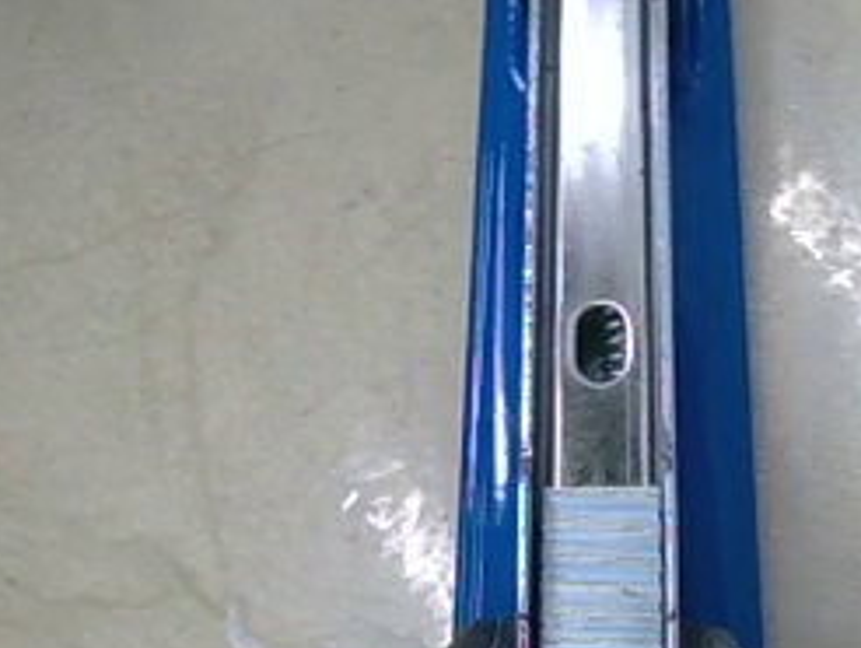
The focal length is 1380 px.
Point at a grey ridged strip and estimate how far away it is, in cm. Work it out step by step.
Location: (600, 537)
Opposite edges: (540, 623), (663, 623)
Size in the image = 663 − 540 = 123 px
True size ≈ 1.2 cm
Depth = focal length × true size / size in the image = 1380 × 1.2 / 123 = 13.5 cm
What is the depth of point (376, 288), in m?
0.194
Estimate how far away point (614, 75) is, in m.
0.145
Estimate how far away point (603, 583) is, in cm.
13.2
